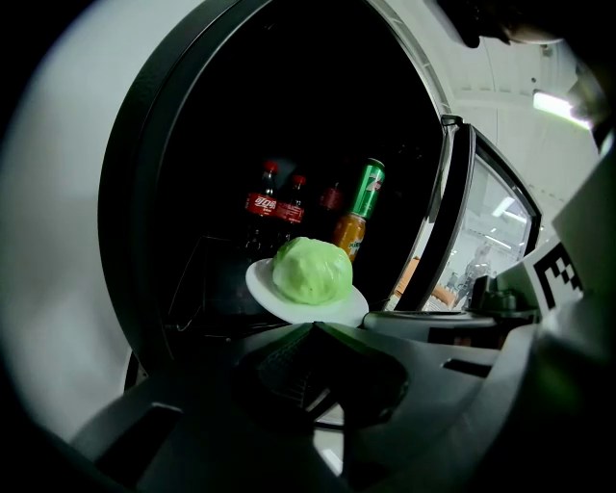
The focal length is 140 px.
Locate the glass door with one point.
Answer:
(452, 221)

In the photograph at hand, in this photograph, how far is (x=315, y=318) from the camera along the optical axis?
5.36 inches

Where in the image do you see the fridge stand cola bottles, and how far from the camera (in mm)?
[262, 203], 233 mm

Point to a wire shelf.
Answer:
(207, 290)

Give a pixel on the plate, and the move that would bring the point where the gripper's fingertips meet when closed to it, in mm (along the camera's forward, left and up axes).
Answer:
[266, 291], offset (35, 52, 8)

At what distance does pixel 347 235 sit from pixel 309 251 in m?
0.14

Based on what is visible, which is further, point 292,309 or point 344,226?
point 344,226

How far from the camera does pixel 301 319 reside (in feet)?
0.43

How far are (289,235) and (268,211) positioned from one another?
0.07 meters

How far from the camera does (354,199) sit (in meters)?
0.26

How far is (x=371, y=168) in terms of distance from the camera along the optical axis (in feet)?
0.79

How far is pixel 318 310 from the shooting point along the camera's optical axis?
0.14 m

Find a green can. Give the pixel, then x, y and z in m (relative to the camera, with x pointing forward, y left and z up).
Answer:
(367,189), at (0.248, -0.108, 0.108)

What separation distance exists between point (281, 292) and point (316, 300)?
0.122 ft

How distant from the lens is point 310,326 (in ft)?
0.31

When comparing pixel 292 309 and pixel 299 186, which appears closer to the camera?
pixel 292 309

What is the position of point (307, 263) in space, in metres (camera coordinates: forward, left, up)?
(0.144, 0.001, -0.016)

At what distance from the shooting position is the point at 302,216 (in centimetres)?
29.7

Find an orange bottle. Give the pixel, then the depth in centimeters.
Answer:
[351, 233], 26.1 centimeters

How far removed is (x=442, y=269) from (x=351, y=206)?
0.678 ft

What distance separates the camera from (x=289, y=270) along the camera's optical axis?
14.6 centimetres

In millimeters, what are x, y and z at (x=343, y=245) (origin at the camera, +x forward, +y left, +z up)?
(266, -64, 5)
